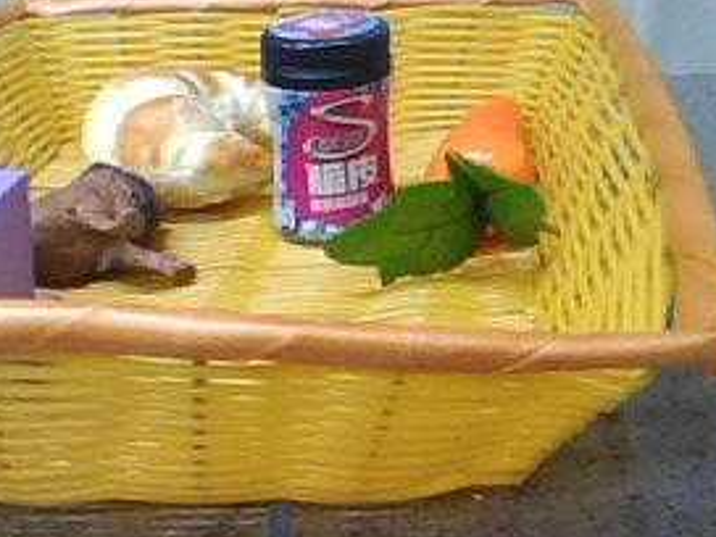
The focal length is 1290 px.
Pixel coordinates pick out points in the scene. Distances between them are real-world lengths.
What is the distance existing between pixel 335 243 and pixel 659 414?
0.12 meters

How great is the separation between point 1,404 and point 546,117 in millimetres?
340

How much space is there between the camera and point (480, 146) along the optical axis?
467 millimetres

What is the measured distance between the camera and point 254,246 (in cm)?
48.9

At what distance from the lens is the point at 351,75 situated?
18.19 inches

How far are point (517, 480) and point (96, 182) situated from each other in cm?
22.1

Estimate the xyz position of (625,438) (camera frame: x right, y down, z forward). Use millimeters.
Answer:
(71, 46, 356)

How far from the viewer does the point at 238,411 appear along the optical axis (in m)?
0.27

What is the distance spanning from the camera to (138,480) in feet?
0.96

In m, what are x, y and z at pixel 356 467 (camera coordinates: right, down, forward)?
(0.000, 0.044, 0.289)

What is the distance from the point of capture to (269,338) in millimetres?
254

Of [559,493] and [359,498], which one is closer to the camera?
[359,498]

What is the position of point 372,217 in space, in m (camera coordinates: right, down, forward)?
(0.005, -0.017, 0.432)

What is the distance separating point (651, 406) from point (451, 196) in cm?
10.4

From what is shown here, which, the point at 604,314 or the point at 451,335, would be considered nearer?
the point at 451,335

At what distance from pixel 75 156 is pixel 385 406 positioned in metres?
0.35

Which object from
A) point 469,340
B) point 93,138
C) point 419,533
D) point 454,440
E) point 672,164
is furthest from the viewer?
point 93,138

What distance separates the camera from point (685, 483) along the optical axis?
33.3 cm

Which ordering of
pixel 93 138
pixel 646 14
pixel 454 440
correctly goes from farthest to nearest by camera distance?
pixel 646 14 → pixel 93 138 → pixel 454 440

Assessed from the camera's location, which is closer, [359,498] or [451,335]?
[451,335]

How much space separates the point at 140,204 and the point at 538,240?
0.463 feet

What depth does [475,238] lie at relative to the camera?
453 mm

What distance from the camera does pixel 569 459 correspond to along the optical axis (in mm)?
345
